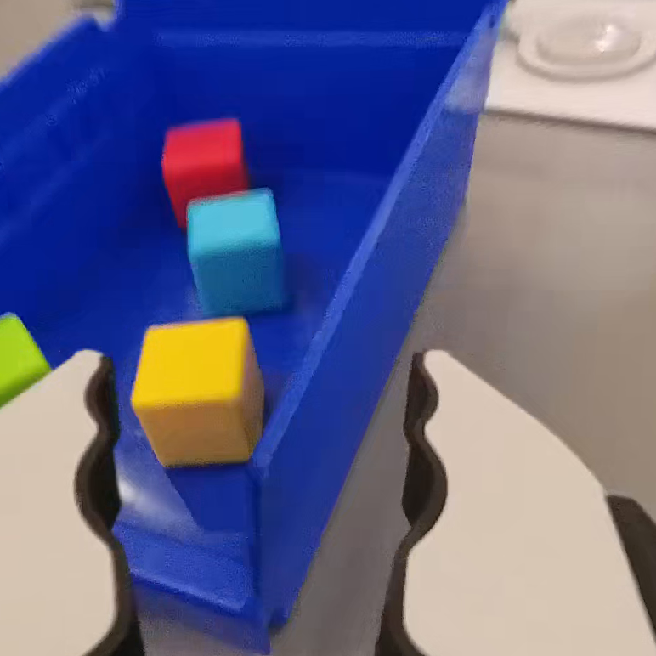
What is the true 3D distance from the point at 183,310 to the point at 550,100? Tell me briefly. Straight-line distance, the point at 183,310 to the point at 550,100: 26.4 cm.
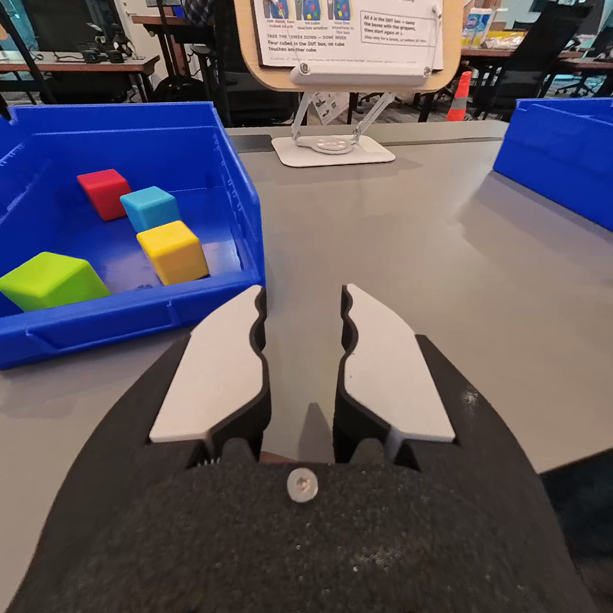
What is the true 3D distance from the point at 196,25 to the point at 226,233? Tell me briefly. Straight-line distance, the point at 196,25 to the point at 226,233: 203.2 cm.
